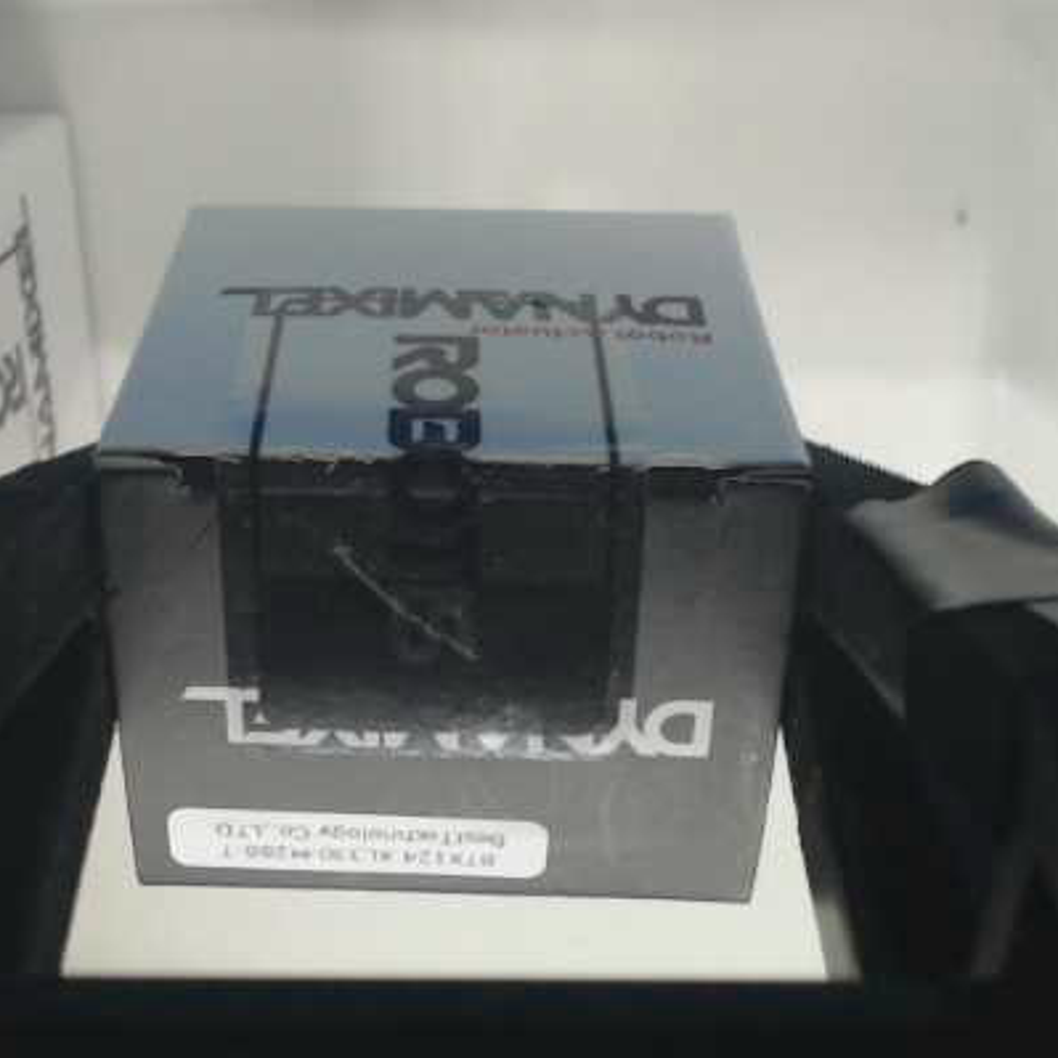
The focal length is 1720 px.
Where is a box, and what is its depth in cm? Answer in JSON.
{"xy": [460, 475], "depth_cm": 13.8}
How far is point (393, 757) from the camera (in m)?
0.15
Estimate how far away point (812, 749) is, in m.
0.14
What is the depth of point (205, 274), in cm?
16.1
